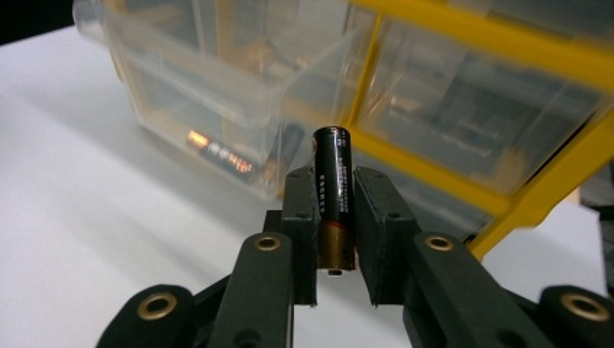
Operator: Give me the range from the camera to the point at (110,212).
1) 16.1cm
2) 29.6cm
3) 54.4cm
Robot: 2
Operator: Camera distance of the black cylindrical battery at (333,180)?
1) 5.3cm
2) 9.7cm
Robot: 2
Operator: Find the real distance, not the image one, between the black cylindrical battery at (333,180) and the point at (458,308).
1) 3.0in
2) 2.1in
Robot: 2
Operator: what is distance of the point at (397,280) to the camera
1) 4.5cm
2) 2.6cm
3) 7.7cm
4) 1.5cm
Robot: 3
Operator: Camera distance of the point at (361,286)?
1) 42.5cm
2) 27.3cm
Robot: 2
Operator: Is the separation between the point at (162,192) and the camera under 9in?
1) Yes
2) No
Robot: 2
